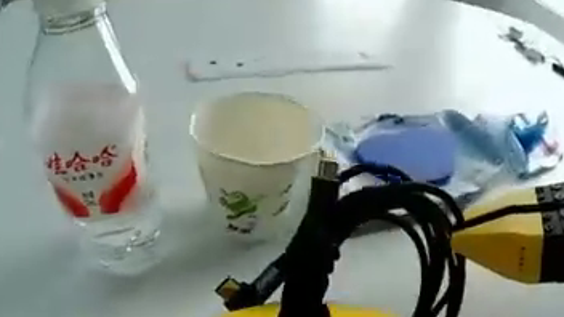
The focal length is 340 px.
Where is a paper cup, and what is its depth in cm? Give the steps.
Pixel: (257, 138)
Opposite edges: (257, 93), (257, 237)
Span in the image = 237 − 93 = 144 px
Physical span ≈ 9.2 cm
Distance = focal length × physical span ÷ span in the image = 340 × 9.2 ÷ 144 = 21.7 cm
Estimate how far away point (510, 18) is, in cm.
131.8
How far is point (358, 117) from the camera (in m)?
0.36
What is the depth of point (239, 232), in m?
0.21
